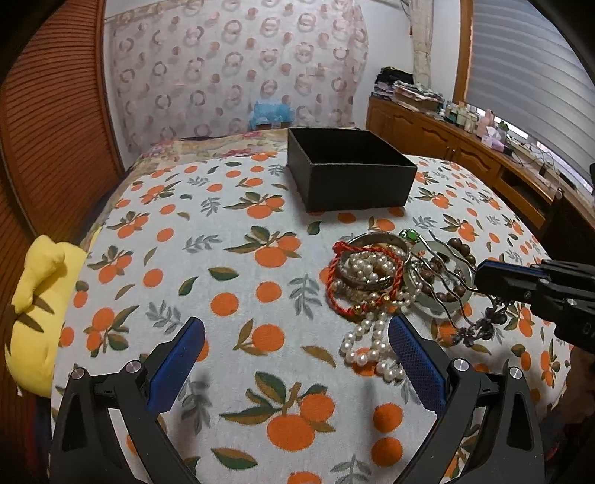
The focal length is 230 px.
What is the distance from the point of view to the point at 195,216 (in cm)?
23.4

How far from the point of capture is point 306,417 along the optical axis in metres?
0.11

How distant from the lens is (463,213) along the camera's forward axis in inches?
10.48

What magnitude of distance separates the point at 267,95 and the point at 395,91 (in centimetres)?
112.5

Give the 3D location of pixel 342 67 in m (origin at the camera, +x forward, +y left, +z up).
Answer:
(1.544, -0.411, 1.689)

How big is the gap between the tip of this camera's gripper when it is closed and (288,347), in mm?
30

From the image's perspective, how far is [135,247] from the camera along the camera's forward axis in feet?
0.65

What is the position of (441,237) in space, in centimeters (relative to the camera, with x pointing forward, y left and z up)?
(22.5, -16.5, 1.8)

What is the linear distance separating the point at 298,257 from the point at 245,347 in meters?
0.09

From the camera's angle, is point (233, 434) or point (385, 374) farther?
point (385, 374)

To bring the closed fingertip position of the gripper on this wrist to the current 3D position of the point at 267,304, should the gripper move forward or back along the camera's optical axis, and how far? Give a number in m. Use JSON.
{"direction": "forward", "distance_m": 0.034}

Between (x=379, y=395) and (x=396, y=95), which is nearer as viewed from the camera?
(x=379, y=395)

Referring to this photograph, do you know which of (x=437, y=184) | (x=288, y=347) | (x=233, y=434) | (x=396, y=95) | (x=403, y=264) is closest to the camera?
(x=233, y=434)

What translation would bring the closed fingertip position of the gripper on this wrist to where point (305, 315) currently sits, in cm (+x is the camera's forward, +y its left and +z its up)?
(2.9, -0.6, -0.9)

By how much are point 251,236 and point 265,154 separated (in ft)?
0.62

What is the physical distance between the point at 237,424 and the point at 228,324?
0.07 meters

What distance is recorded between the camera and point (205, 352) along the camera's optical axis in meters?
0.14

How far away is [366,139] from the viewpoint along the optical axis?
30.5cm

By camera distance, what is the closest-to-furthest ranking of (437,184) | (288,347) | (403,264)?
(288,347) < (403,264) < (437,184)

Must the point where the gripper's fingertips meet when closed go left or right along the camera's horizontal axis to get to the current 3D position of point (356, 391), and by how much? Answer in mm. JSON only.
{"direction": "right", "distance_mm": 37}

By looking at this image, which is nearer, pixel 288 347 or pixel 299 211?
pixel 288 347

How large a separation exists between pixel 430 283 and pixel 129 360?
252mm

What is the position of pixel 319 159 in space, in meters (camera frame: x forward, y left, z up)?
(0.318, -0.033, 0.139)

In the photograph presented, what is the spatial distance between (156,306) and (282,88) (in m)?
2.13

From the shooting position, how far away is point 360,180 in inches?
8.62

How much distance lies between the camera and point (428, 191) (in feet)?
0.98

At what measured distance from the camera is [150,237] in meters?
0.21
